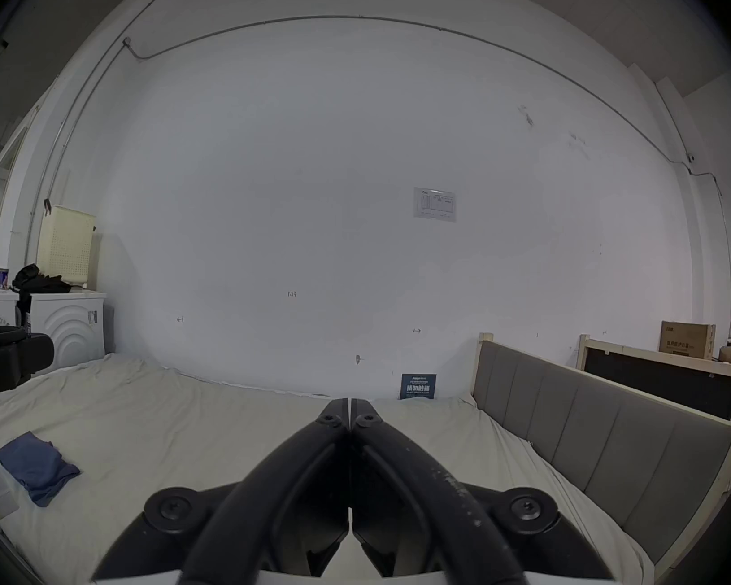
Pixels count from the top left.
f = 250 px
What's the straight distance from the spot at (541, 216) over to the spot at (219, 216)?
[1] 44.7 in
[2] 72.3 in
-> 2
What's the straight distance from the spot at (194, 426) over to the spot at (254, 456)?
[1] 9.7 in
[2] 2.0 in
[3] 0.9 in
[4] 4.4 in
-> 1
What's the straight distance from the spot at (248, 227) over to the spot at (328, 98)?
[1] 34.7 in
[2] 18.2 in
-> 1
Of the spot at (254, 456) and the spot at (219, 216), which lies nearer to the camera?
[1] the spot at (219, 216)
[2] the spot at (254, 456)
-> 2
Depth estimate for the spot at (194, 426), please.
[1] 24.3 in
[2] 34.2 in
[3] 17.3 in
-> 1
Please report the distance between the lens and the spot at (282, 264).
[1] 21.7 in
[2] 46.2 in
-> 2
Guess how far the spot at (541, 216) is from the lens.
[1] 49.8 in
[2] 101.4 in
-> 1
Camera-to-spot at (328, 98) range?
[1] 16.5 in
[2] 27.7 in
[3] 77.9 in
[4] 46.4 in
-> 4
